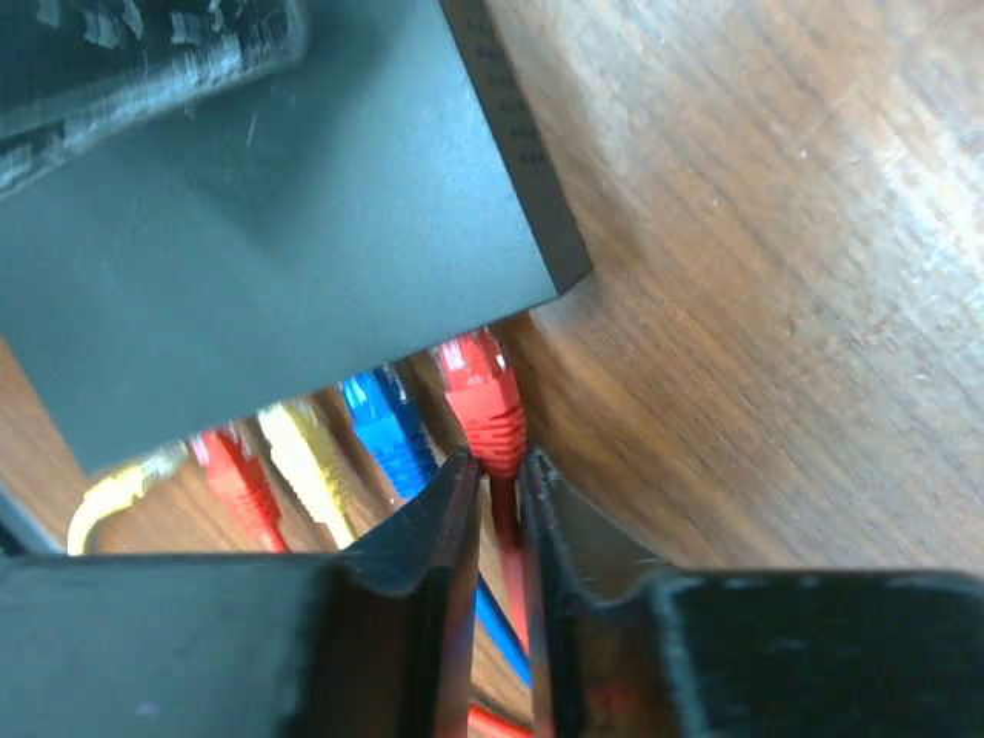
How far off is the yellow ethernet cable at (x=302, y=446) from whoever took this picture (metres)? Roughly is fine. 0.15
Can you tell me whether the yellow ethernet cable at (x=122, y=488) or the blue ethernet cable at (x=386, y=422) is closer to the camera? blue ethernet cable
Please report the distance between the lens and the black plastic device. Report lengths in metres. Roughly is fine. 0.11
